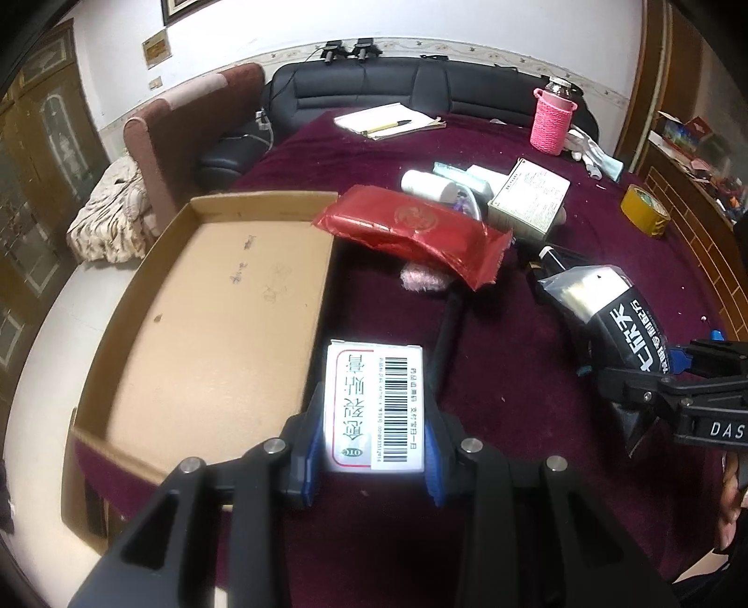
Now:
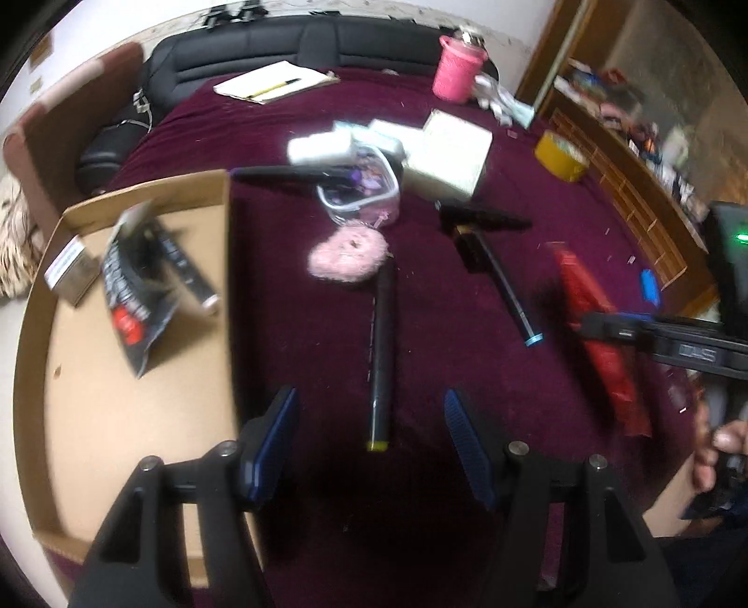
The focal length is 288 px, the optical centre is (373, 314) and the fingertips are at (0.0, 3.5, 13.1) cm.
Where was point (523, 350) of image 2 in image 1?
[571, 379]
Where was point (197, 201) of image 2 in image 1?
[309, 215]
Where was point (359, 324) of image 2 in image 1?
[428, 335]
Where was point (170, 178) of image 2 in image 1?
[288, 191]
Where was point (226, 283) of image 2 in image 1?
[323, 285]
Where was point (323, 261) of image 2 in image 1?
[407, 278]
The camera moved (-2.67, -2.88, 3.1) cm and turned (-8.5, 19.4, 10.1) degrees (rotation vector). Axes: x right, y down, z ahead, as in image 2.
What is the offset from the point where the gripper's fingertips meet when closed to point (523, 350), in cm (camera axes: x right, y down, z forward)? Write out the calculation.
In image 1: (571, 379)
Lens distortion: too large to triangulate
Estimated depth ~ 22.3 cm
Right of the camera ~ 12.9 cm
Down from the camera ~ 3.0 cm
From the fingertips = (right, down, depth) - fingertips = (12.9, 3.0, 22.3) - (0.0, 3.5, 13.1) = (12.9, -0.5, 9.2) cm
Between the fingers? no
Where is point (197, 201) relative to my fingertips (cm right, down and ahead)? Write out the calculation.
In image 1: (309, 215)
Lens distortion: too large to triangulate
Estimated depth ~ 22.5 cm
Right of the camera ~ -17.1 cm
Down from the camera ~ -10.9 cm
From the fingertips = (right, down, depth) - fingertips = (-17.1, -10.9, 22.5) - (0.0, 3.5, 13.1) = (-17.1, -14.4, 9.4) cm
Between the fingers? no
